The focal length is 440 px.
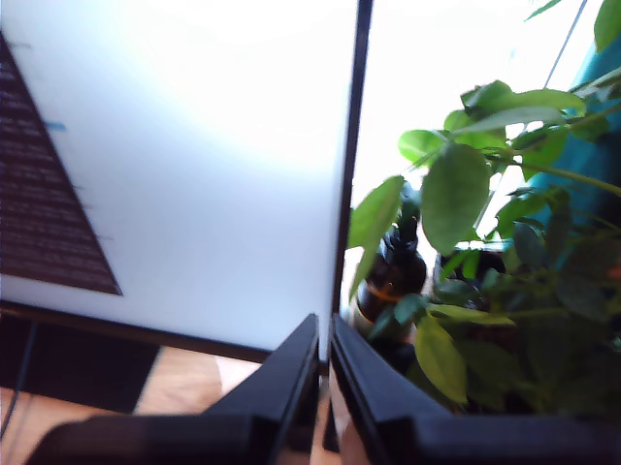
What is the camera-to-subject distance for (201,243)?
0.871ft

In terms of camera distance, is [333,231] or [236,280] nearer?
[333,231]

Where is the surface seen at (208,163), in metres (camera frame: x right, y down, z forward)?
(-0.054, -0.035, 0.221)

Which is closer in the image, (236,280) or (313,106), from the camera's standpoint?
(313,106)

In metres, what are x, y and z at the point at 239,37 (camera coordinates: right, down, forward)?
(-0.030, -0.077, 0.174)

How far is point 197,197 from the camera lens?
9.41 inches

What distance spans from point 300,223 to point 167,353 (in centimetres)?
30.8

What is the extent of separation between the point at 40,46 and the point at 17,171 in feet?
0.294

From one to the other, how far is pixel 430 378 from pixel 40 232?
273 mm

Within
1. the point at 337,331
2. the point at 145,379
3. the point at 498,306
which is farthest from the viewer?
the point at 145,379

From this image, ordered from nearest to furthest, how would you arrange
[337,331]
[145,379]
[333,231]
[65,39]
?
[337,331], [65,39], [333,231], [145,379]

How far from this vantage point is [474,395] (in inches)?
11.39

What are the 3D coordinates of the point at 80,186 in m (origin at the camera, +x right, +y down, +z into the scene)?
(-0.133, -0.026, 0.250)

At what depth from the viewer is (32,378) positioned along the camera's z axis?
0.450 metres

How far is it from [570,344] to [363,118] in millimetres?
177

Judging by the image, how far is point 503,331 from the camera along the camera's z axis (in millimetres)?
277

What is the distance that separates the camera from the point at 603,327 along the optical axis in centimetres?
24.3

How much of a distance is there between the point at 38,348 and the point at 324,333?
34.2 centimetres

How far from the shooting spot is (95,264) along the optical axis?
0.302 metres

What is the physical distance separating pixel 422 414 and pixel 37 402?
0.486 meters

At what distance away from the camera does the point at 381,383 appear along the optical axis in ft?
0.292

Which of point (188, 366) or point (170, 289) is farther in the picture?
point (188, 366)

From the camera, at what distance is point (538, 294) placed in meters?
0.265
